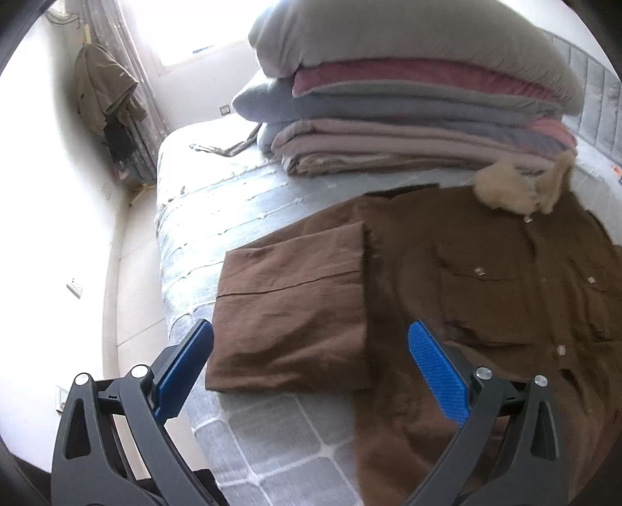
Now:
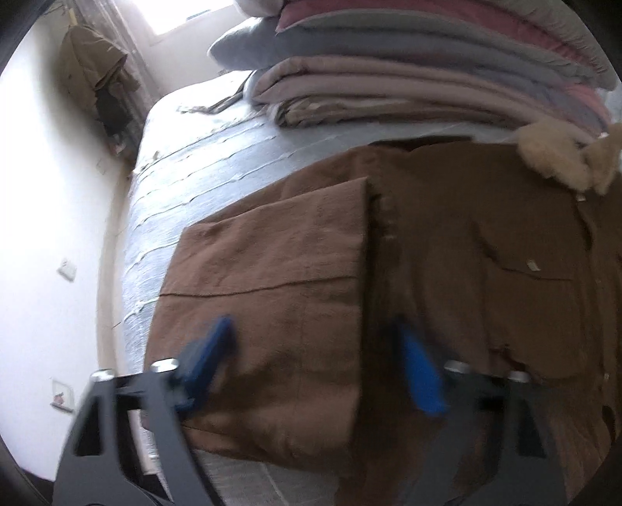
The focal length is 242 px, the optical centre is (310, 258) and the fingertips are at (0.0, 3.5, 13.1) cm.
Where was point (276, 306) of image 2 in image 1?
[317, 289]
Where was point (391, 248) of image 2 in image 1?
[377, 262]
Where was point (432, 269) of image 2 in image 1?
[404, 275]
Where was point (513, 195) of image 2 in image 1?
[466, 224]
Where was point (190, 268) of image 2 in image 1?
[243, 277]
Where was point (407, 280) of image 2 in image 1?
[388, 281]
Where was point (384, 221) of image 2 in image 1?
[372, 246]
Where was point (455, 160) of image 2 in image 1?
[423, 204]
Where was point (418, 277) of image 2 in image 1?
[394, 279]
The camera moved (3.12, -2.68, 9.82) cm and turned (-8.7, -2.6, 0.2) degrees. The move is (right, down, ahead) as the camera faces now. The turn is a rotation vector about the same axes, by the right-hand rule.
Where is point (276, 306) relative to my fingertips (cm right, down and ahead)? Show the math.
Match in image 1: (317, 289)
Lens distortion: small
Without the rotation = (317, 289) rotated by (8.7, 2.6, -0.2) degrees = (328, 252)
Disparity in y = 252 - 306 = -54 px
Pixels from centre = 252 - 258 = -6 px
Depth = (focal length * move down - pixels from centre * move ahead) / disparity = (242 * (-2.68) - (-6) * 9.82) / (-54) = (-648.56 - (-58.92)) / (-54) = -589.64 / (-54) = 10.9 cm
Right of the camera = (x - centre x) * depth / focal length = (276 - 310) * 10.9 / 242 = -1.5 cm
Down from the camera = (y - centre y) * depth / focal length = (306 - 258) * 10.9 / 242 = 2.2 cm
Offset = (right, down, depth) - fingertips = (-1.5, 2.2, 10.9) - (0.0, 3.5, 13.1) = (-1.5, -1.3, -2.2) cm
Would the fingertips close on that exact spot? maybe
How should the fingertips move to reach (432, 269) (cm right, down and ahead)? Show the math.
Match in image 1: (404, 275)
Lens distortion: small
Without the rotation = (404, 275) rotated by (8.7, 2.6, -0.2) degrees = (417, 238)
Disparity in y = 238 - 269 = -31 px
Pixels from centre = 238 - 258 = -20 px
Depth = (focal length * move down - pixels from centre * move ahead) / disparity = (242 * (-2.68) - (-20) * 9.82) / (-31) = (-648.56 - (-196.4)) / (-31) = -452.16 / (-31) = 14.6 cm
Right of the camera ≈ 8.1 cm
Down from the camera ≈ 0.8 cm
Offset = (right, down, depth) - fingertips = (8.1, 0.8, 14.6) - (0.0, 3.5, 13.1) = (8.1, -2.7, 1.5) cm
Would the fingertips close on that exact spot? no
